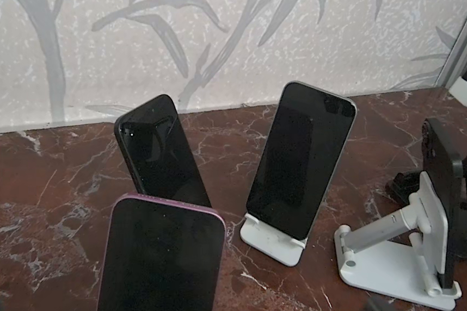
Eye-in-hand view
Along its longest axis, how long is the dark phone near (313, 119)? 14.3 cm
